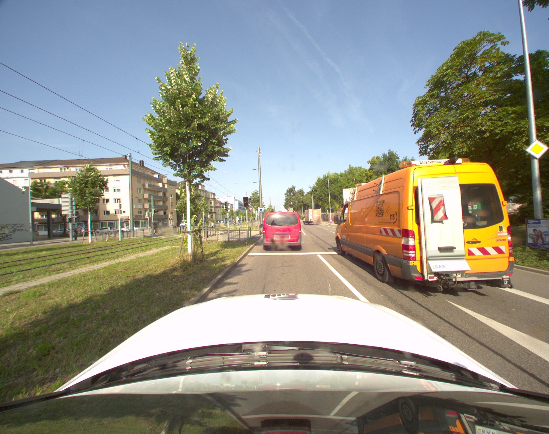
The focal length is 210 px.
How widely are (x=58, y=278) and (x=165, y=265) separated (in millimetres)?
2506

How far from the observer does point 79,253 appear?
1131 centimetres

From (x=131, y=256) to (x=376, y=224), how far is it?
962cm

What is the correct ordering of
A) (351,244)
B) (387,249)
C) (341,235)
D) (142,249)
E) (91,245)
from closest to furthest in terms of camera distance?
(387,249), (351,244), (341,235), (142,249), (91,245)

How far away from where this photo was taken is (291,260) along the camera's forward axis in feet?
24.9

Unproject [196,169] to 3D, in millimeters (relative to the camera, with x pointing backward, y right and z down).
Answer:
(-7351, -2916, -1632)

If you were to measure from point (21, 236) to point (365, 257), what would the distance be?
41669 millimetres

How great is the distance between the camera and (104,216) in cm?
5064

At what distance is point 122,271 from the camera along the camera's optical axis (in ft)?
19.3

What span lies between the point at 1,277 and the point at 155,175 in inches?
2541

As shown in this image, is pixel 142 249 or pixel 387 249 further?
pixel 142 249

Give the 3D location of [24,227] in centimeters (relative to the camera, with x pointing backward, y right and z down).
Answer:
(-2718, -3361, 151)

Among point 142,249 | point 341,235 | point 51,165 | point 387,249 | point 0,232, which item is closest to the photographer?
point 387,249

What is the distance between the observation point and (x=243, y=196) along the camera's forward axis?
15.4 meters

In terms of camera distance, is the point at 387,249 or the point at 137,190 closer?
the point at 387,249

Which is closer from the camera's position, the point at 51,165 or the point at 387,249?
the point at 387,249

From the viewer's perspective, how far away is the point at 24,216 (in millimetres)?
27219

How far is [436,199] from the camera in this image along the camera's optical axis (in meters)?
3.56

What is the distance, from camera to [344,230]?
24.9 ft

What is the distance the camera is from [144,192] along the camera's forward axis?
56.5 meters

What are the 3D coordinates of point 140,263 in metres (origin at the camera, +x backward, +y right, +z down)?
(-7.13, -4.78, 1.62)

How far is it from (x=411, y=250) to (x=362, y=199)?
2.58 m

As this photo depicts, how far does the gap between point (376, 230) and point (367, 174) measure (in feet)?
255
